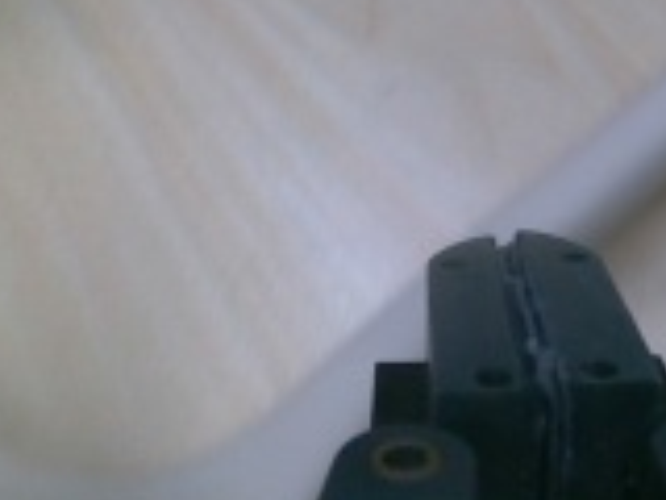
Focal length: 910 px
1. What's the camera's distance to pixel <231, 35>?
About 7.2 inches
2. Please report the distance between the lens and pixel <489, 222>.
About 5.6 inches
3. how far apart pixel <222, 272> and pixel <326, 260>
About 0.7 inches
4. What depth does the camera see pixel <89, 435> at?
About 5.6 inches
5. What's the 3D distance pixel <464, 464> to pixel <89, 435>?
About 3.5 inches
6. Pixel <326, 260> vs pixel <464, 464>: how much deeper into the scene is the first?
About 3.2 inches
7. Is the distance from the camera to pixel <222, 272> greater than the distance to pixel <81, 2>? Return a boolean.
False
